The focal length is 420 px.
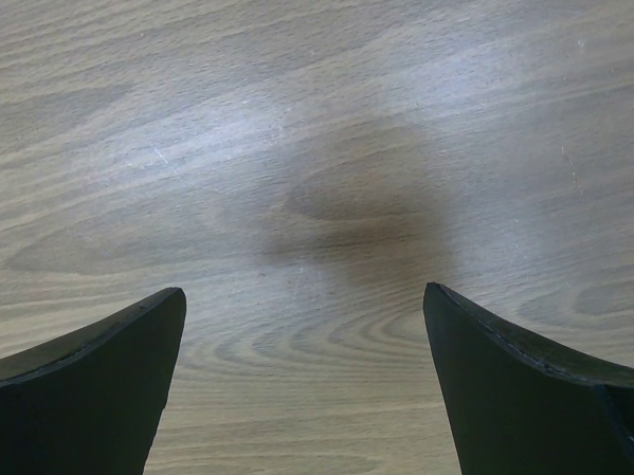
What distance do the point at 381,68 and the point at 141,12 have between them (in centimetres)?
10.7

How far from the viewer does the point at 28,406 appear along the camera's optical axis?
69 millimetres

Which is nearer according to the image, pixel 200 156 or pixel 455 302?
pixel 455 302

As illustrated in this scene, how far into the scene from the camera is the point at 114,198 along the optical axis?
20.3cm

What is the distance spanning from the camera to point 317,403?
0.215 metres

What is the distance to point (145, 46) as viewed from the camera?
0.184m

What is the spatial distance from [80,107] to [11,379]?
16.2 centimetres

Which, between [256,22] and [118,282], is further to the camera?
[118,282]

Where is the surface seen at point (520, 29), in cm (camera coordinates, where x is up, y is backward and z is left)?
(8.1, -16.2, -7.9)

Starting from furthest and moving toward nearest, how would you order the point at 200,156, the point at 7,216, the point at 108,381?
the point at 7,216, the point at 200,156, the point at 108,381

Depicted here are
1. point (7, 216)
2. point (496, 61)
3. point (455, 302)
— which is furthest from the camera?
point (7, 216)

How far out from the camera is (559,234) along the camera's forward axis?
0.582 ft

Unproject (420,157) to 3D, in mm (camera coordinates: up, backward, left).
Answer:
(34, -178, -44)

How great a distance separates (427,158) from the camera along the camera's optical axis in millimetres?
178

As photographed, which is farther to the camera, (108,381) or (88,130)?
(88,130)

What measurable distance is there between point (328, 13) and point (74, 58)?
0.117 meters

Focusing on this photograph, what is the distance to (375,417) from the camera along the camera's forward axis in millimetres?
212

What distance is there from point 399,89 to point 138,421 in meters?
0.151

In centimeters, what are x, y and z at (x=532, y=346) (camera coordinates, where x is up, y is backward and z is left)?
(-2.3, -8.8, -4.6)

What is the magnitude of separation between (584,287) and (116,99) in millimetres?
226

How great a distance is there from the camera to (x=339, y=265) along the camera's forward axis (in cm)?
19.5

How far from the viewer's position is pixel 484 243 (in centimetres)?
18.3

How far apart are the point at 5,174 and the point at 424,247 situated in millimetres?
209
